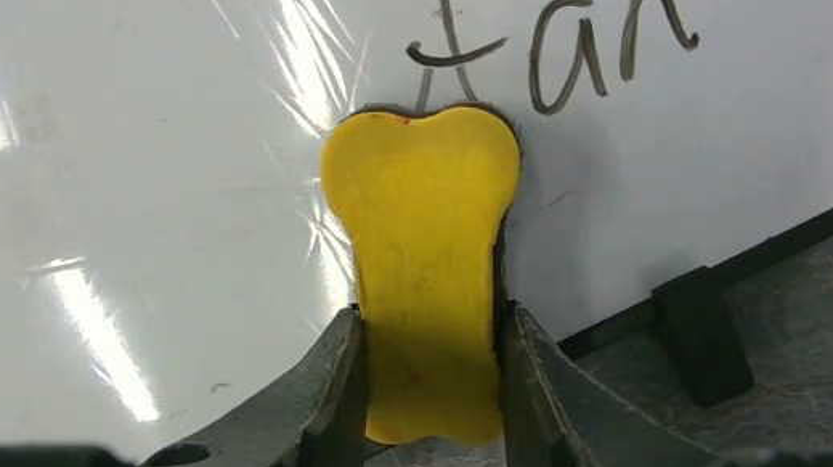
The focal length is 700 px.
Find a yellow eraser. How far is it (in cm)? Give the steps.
Location: (418, 170)
Endpoints: (420, 116), (420, 437)
Size in the image = 437 - 116 = 321 px
Actual size ≈ 6.4 cm
Depth = focal length * actual size / size in the image = 700 * 6.4 / 321 = 14.0 cm
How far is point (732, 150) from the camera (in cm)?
15.1
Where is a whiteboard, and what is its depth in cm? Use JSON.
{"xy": [87, 34], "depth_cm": 15.6}
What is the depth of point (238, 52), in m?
0.16
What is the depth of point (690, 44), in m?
0.15
